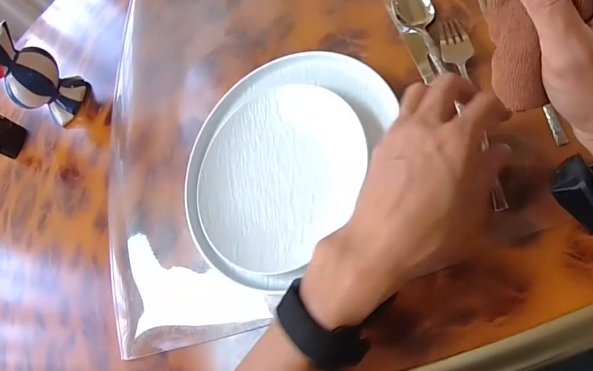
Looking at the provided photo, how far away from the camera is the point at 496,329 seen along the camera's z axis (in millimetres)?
278

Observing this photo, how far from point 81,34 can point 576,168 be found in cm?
293.6

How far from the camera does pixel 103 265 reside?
508 mm

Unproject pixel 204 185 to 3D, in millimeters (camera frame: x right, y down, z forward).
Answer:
(-92, 0, 409)

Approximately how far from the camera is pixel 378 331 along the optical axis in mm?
319

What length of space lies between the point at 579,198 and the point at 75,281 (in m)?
0.603

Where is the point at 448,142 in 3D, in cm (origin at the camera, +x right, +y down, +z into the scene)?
(8.7, -2.5, 22.8)

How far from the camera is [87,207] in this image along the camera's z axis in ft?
1.807

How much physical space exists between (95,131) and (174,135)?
0.659ft

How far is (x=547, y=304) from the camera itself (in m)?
0.265

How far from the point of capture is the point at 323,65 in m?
0.401

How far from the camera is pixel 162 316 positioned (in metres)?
0.427

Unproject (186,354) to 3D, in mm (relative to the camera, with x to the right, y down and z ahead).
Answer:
(-123, 170, 402)

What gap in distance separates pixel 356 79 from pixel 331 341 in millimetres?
241

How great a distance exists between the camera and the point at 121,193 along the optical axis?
518 mm

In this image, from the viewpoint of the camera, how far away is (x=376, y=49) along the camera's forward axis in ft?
1.320
